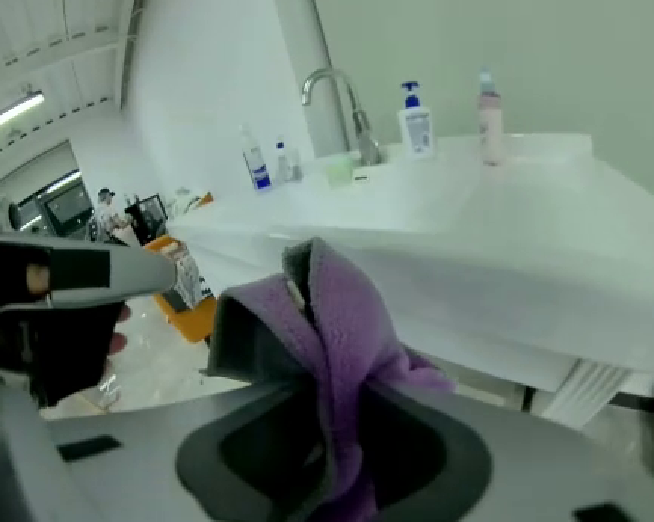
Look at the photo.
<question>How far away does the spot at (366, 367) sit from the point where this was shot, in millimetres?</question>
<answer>92mm</answer>
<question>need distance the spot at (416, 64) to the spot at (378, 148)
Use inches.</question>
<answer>13.3in</answer>
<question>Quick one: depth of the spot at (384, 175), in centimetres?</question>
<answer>50.1cm</answer>
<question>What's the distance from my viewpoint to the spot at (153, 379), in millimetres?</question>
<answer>1167mm</answer>
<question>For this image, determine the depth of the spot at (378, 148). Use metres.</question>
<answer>0.527m</answer>
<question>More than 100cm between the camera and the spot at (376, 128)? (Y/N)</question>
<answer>N</answer>
